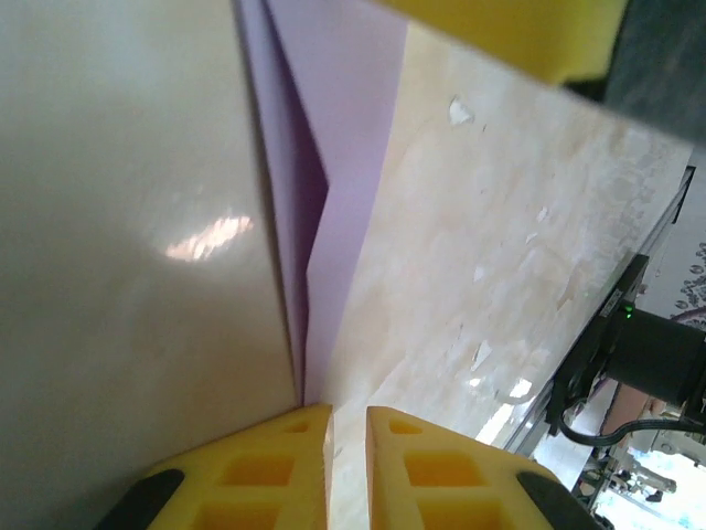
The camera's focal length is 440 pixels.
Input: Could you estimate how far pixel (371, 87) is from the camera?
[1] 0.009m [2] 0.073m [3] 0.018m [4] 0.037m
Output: [2]
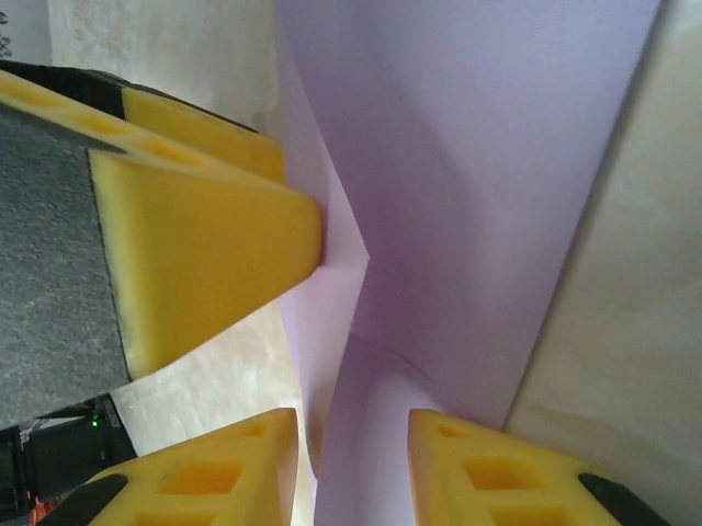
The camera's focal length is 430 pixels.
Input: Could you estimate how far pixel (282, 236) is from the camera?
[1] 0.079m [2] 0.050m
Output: [1]
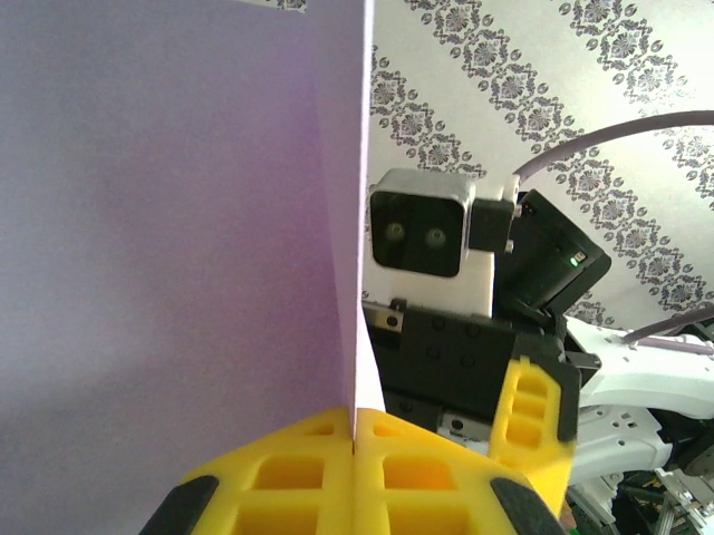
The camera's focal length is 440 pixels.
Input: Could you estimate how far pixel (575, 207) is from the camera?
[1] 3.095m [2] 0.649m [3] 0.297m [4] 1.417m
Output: [2]
